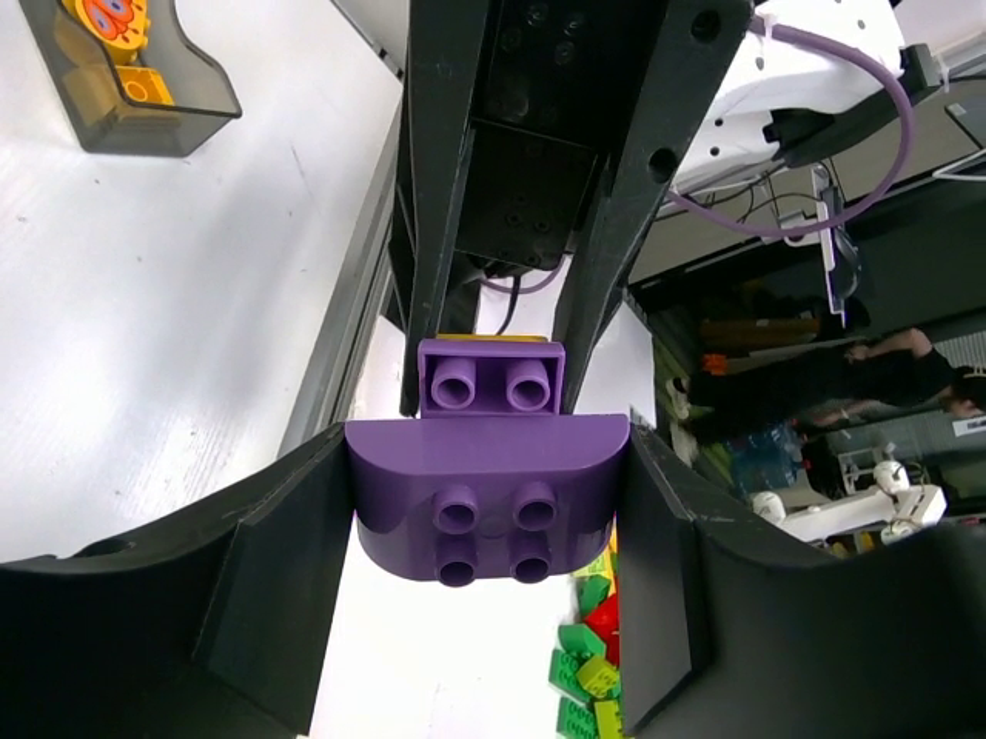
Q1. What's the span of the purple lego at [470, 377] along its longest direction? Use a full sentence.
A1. The overall length of the purple lego at [470, 377] works out to 3 centimeters.

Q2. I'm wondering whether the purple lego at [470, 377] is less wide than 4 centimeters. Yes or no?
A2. Yes.

